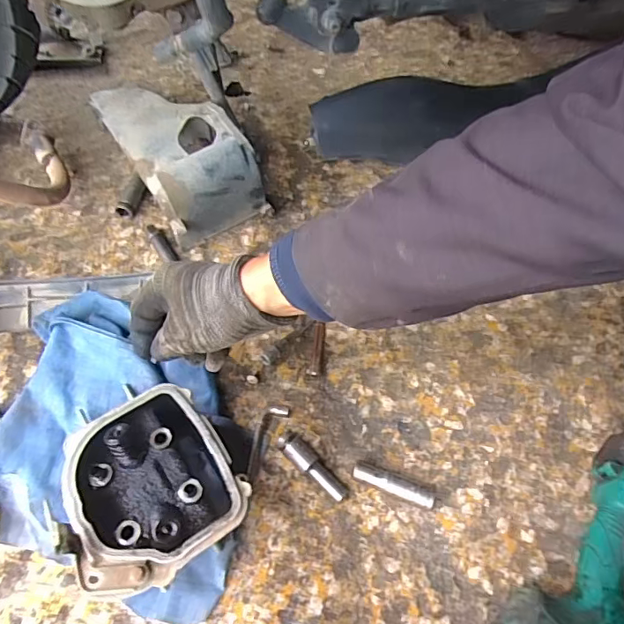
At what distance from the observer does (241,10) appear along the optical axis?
89.2 cm

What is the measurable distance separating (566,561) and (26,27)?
2.532ft

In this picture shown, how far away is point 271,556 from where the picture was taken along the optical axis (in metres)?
0.430

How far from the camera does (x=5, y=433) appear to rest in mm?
453

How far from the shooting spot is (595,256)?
23.8cm

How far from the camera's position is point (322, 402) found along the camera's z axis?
511 mm

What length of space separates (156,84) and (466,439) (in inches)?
26.55

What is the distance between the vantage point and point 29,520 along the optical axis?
422mm

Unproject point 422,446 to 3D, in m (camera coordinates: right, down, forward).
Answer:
(0.110, 0.134, 0.493)

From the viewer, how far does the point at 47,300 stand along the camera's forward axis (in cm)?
54.0

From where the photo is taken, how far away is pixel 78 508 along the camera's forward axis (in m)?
0.378

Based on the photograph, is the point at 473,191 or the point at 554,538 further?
the point at 554,538

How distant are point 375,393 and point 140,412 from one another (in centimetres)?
23.3

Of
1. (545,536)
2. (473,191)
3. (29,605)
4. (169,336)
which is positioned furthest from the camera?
(545,536)

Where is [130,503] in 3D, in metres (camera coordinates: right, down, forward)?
(-0.145, 0.154, 0.398)

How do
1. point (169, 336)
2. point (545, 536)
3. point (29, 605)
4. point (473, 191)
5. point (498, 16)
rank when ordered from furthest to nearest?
point (498, 16) → point (545, 536) → point (29, 605) → point (169, 336) → point (473, 191)

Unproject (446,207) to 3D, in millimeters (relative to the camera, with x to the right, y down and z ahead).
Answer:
(73, -57, 268)

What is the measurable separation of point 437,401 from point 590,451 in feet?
0.520

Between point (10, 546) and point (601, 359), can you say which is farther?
point (601, 359)

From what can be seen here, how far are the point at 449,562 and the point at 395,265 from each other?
11.78 inches

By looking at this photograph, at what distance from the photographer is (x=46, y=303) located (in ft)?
1.768

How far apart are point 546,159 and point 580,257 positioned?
0.166 ft
